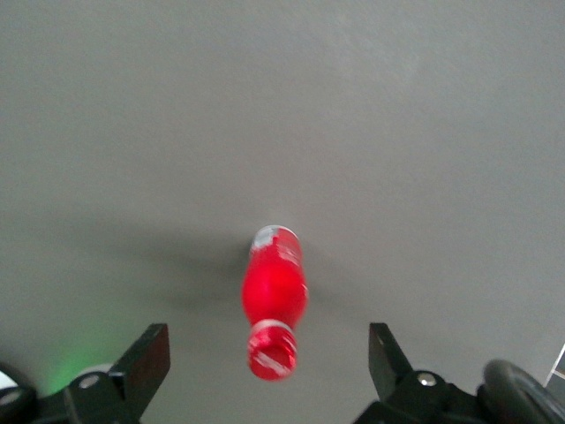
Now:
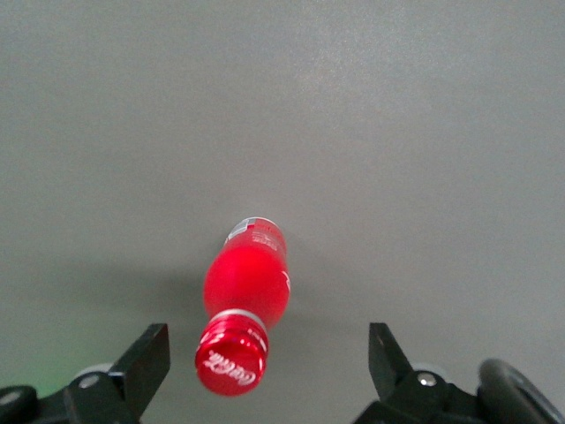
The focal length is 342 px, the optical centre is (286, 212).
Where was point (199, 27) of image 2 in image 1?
[236, 61]
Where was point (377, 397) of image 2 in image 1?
on the gripper
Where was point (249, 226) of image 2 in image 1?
[273, 238]
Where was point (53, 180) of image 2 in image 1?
[105, 186]
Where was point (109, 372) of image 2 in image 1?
on the gripper
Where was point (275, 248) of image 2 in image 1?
[297, 262]
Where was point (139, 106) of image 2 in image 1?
[181, 127]
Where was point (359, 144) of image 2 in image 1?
[368, 168]
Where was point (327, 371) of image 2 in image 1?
[328, 353]
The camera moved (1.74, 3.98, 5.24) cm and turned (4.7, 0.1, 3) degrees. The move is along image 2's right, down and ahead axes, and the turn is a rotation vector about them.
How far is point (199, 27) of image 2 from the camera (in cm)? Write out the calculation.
In image 1: (236, 61)
Lens distortion: small
Corrected for the turn = (236, 61) rotated by (-4.7, -0.1, -3) degrees = (230, 96)
Shift in y = 96 - 27 = 69 px
Pixels from centre = 96 - 212 = -116 px
Depth = (focal length · move down - pixels from centre · move ahead) / shift = (342 · 3.98 - (-116) · 5.24) / 69 = (1361.16 - (-607.84)) / 69 = 1969 / 69 = 28.5 cm
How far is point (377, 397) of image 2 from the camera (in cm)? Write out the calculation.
In image 1: it moves with the camera, so can't triangulate
Estimated depth ≈ 34.4 cm
